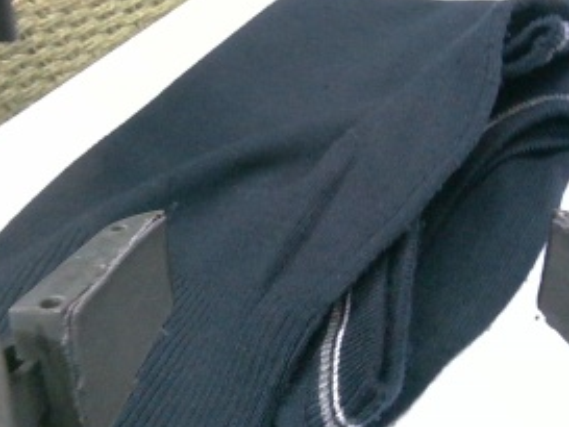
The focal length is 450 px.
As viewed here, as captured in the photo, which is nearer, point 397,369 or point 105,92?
point 397,369

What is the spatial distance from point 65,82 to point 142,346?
38.9cm

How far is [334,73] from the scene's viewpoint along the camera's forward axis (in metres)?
0.280

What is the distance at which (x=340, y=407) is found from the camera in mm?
150

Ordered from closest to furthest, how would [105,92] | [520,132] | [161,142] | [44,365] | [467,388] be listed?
[44,365]
[467,388]
[520,132]
[161,142]
[105,92]

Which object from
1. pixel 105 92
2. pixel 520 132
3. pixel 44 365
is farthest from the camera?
pixel 105 92

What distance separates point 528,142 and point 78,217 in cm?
23.0

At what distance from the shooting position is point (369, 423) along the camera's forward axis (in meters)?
0.150

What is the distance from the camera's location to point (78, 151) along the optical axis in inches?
12.86

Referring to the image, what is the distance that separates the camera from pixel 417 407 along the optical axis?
0.154m

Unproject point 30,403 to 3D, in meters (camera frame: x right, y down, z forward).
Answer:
(-0.034, 0.026, 0.064)

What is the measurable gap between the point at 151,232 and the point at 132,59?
359mm

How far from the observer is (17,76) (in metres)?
0.382

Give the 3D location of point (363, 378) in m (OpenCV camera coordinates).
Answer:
(0.028, 0.057, 0.157)

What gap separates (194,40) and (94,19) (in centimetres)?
9.3

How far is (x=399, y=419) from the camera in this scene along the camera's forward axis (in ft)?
0.501

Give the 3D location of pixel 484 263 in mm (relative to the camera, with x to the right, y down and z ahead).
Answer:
(81, 20, 178)

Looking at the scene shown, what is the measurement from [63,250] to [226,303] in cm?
9.2

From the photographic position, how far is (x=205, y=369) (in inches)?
6.87

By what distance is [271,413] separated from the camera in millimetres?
159

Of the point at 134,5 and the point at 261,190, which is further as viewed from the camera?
the point at 134,5

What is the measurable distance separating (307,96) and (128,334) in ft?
0.707

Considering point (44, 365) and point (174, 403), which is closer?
point (44, 365)
